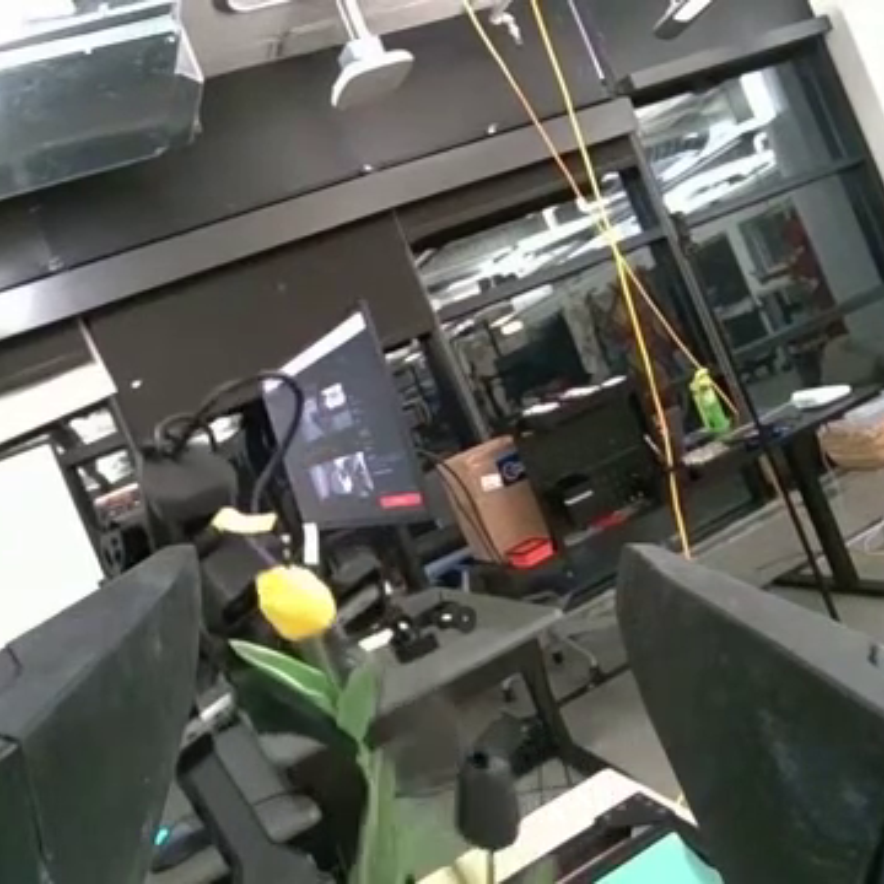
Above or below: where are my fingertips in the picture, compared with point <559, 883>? above
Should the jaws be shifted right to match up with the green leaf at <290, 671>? no
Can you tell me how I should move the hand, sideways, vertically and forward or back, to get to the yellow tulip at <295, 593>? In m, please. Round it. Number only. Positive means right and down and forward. (-0.04, 0.19, 0.31)
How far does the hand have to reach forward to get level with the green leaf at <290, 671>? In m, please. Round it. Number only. 0.30
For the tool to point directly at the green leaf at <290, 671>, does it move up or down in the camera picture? down
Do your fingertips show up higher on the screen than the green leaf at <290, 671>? yes
